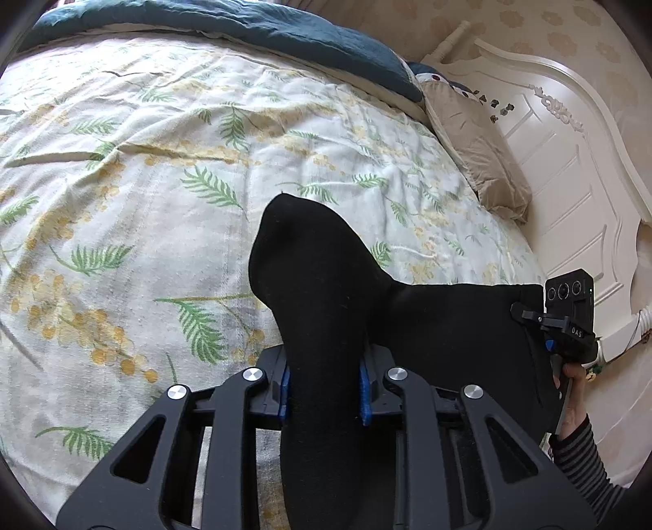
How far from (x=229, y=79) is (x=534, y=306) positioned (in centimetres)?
47.8

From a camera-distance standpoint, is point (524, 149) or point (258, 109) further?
point (524, 149)

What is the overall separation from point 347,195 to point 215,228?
0.134m

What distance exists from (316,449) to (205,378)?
6.6 centimetres

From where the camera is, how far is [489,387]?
0.149 metres

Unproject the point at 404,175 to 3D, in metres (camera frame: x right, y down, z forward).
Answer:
(0.115, -0.133, 0.344)

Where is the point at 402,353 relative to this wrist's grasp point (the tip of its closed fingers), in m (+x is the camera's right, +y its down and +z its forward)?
(0.046, 0.019, 0.011)

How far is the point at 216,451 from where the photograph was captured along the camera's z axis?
43 mm

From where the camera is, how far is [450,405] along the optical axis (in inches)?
2.54

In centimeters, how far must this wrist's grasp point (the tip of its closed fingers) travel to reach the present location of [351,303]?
3.5

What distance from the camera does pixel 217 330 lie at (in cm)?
11.8

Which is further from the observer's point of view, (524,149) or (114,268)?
(524,149)

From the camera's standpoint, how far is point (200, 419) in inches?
2.42

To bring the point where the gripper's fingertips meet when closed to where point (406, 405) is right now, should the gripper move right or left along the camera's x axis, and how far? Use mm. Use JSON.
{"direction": "right", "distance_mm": 23}

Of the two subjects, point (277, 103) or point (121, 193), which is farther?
point (277, 103)

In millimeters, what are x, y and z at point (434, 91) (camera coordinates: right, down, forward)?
(330, -527, 582)

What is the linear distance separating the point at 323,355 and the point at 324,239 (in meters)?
0.048

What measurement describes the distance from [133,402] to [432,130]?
2.705 feet

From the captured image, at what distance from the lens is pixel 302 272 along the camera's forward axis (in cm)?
10.4

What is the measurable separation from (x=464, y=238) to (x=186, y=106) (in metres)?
0.408

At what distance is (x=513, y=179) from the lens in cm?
54.7

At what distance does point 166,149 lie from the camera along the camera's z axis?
153 millimetres

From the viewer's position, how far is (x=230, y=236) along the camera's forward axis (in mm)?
152

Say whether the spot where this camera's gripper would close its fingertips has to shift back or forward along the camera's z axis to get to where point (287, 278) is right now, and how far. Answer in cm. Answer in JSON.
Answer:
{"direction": "back", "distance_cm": 2.3}

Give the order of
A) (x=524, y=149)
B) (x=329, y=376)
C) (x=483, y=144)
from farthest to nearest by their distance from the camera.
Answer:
(x=524, y=149)
(x=483, y=144)
(x=329, y=376)

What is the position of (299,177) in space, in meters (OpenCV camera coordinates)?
(-0.024, -0.080, 0.219)

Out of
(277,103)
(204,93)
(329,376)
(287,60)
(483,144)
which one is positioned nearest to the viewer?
(329,376)
